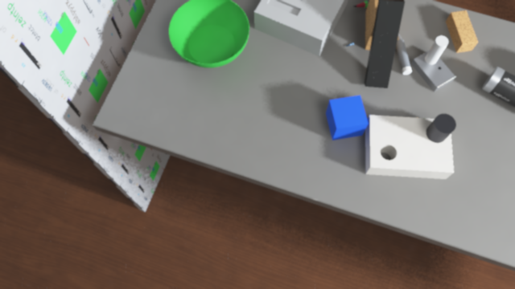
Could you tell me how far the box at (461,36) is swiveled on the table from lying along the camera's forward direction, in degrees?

8

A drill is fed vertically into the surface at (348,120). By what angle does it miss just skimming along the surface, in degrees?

90

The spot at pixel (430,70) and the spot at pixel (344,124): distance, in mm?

235

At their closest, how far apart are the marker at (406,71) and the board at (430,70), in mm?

6

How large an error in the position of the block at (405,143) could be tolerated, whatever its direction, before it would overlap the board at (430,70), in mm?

78

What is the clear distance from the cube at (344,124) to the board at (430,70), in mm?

156

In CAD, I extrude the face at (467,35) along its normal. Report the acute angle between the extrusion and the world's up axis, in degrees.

0

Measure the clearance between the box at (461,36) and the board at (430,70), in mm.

49

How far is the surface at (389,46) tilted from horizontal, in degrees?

50

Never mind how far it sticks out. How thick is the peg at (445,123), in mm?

38

